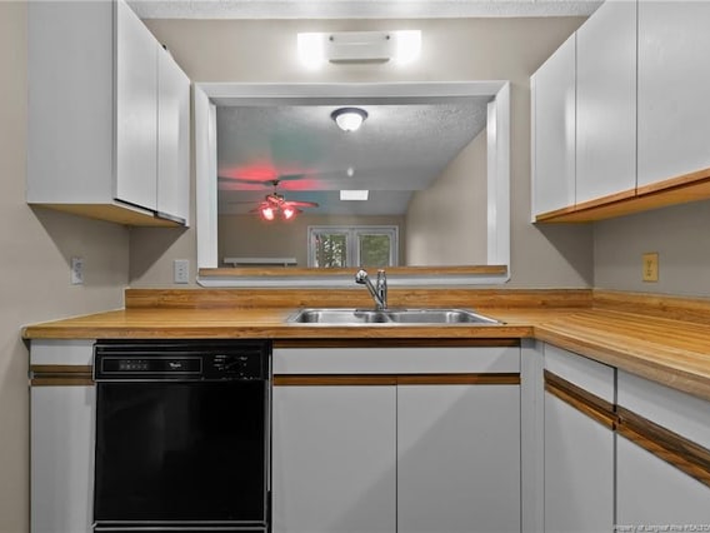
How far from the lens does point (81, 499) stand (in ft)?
4.31

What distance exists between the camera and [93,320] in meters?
1.44

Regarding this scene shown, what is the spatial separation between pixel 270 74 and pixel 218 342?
1.39 metres

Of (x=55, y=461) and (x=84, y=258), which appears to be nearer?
(x=55, y=461)

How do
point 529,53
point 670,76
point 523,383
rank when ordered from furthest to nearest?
point 529,53 > point 523,383 > point 670,76

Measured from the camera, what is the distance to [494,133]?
81.8 inches

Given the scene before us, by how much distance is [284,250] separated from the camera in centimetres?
667

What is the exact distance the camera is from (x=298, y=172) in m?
4.69

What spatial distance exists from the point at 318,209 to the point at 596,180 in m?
5.25

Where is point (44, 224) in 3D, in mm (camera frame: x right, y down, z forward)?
(-1103, -148, 1402)

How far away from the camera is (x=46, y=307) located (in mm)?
1408

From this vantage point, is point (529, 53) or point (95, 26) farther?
point (529, 53)

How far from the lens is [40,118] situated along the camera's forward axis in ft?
4.34

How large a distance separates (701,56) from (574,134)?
58 cm

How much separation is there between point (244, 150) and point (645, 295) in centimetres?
346

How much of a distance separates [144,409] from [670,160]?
5.76ft

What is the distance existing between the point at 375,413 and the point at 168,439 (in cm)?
69

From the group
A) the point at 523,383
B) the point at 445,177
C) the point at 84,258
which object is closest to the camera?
the point at 523,383

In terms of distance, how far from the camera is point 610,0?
137 cm

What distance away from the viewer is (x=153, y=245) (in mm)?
1977

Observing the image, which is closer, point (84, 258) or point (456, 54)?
point (84, 258)

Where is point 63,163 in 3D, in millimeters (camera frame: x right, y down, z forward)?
(-976, -344, 1320)

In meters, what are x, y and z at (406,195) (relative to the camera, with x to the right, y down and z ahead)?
(0.80, -1.09, 6.20)
